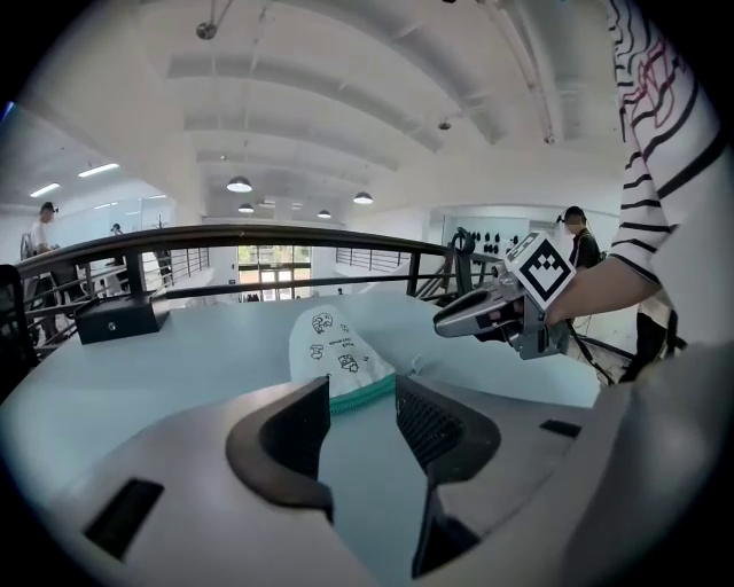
Check whether the distance from the camera to the surface at 215,320 exceeds 600 mm. True or false? -> False
If you measured from the camera, would the surface at 471,304 or the surface at 335,158 be closer? -> The surface at 471,304
Of the surface at 400,372 and the surface at 439,145, which lies nearer to the camera? -> The surface at 400,372
Could you estimate how far the surface at 288,355 is from the camera, in mm? -> Roughly 296 mm
What depth does the camera see the surface at 518,231 at, in mm? -> Roughly 4074 mm
Measure the surface at 518,231 to the surface at 439,145, straight line. I need it in mm. -> Roughly 3421 mm
